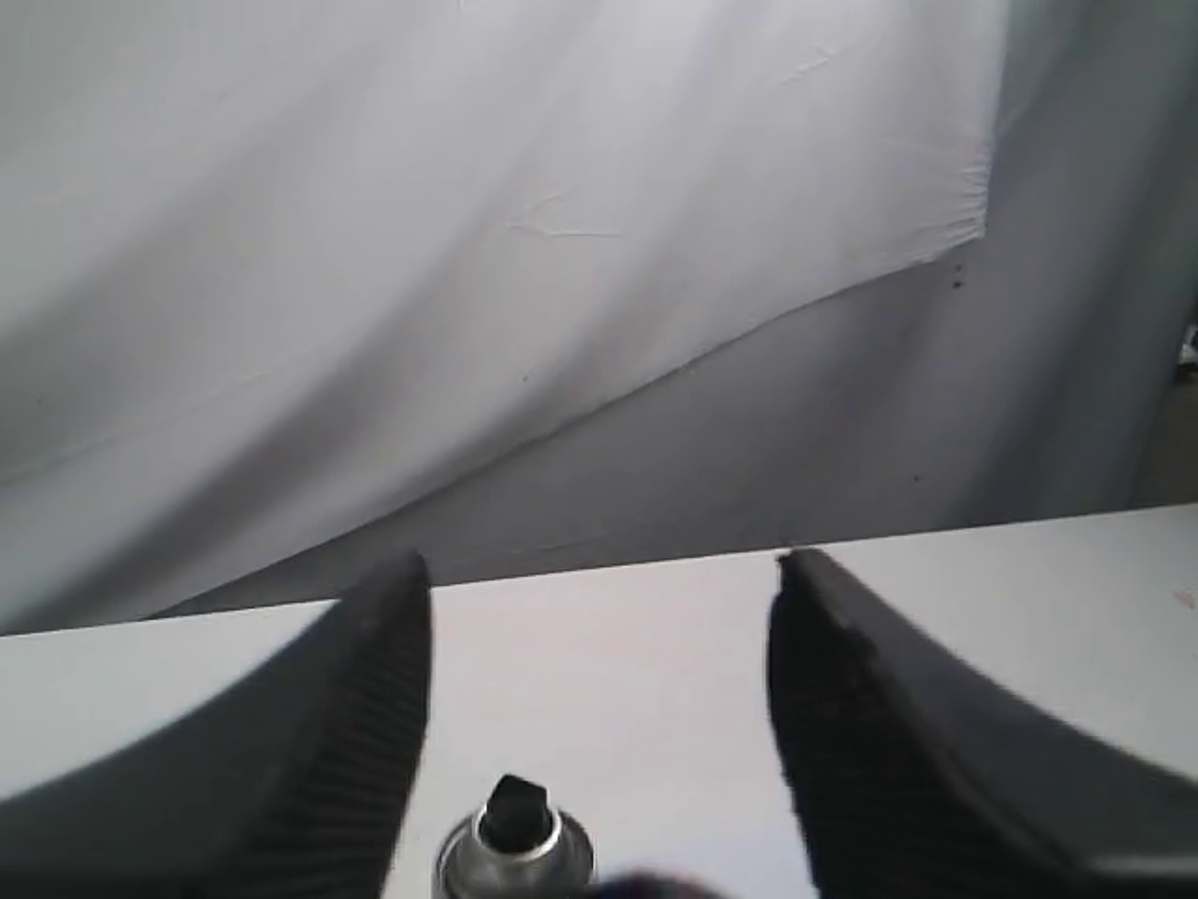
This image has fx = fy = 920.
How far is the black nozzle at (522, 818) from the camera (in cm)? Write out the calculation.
Real size ≈ 2.4 cm
Opposite edges: (485, 806), (551, 828)
Apparent size = √((551 − 485)² + (828 − 806)²) = 70 px
Depth = focal length × real size ÷ apparent size = 920 × 2.4 ÷ 70 = 31.5 cm
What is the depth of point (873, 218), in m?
0.959
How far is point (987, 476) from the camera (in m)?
1.182
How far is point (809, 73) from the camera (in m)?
0.875
